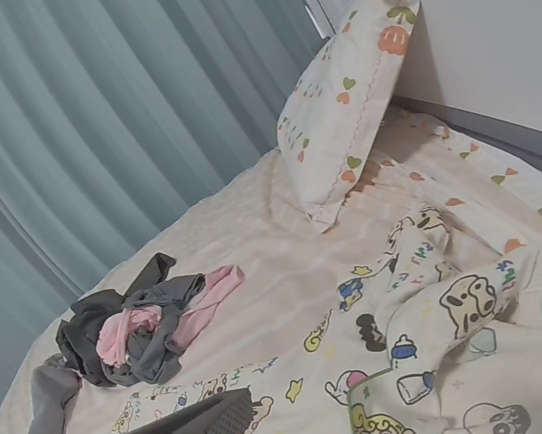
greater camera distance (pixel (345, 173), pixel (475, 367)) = pixel (345, 173)
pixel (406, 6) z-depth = 16.4 inches
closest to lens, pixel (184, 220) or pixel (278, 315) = pixel (278, 315)
